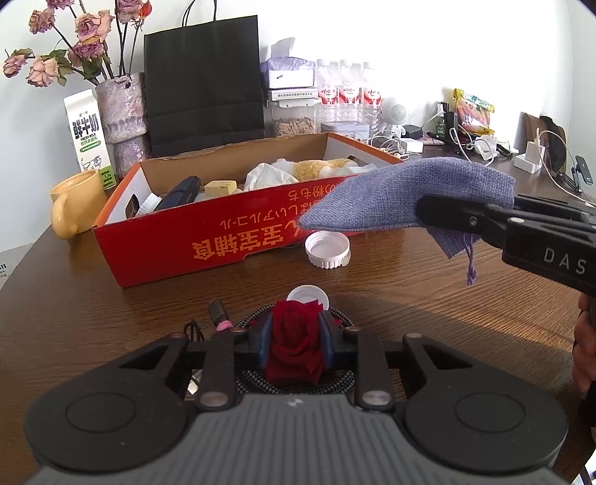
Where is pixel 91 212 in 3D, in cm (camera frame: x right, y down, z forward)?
(-32.1, -5.8, 34.7)

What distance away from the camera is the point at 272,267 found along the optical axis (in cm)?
26.2

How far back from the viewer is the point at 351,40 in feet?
1.895

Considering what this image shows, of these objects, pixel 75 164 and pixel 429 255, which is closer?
pixel 429 255

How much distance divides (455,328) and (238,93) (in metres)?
0.565

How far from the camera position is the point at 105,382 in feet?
0.180

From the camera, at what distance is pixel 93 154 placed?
451 millimetres

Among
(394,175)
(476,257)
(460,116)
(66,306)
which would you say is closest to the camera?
(394,175)

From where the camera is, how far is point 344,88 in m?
0.614

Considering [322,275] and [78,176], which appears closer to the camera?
[322,275]

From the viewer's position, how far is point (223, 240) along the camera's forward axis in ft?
0.811

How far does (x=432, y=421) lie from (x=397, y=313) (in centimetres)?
17.0

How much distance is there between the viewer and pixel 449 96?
70.5 centimetres

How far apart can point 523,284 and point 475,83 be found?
2.832 ft

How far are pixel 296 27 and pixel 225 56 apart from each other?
0.228 meters

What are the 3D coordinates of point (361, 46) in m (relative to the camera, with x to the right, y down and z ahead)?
(0.178, -0.547, 0.592)

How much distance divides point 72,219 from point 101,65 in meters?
0.352

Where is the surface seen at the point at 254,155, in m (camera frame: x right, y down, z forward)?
(-0.068, -0.154, 0.435)

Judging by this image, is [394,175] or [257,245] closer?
[394,175]

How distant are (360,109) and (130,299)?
2.209 ft

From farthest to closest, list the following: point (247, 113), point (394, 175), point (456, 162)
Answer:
1. point (247, 113)
2. point (394, 175)
3. point (456, 162)

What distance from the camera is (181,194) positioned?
11.70 inches

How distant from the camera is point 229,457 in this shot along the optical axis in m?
0.040
